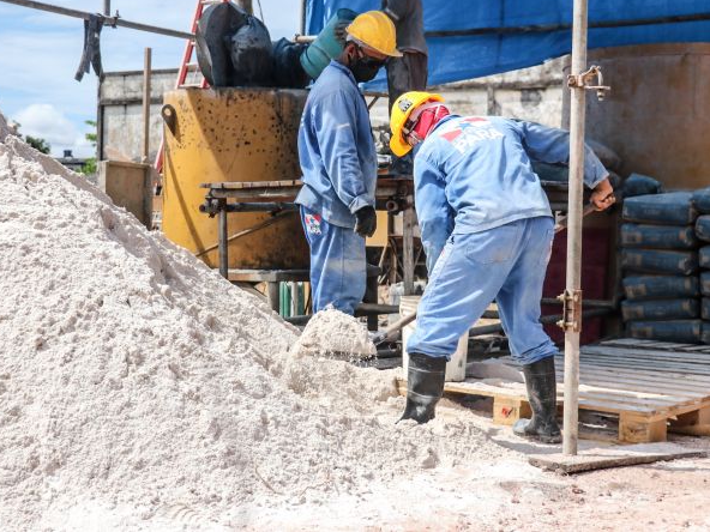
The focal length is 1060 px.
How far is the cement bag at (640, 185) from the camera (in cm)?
758.6
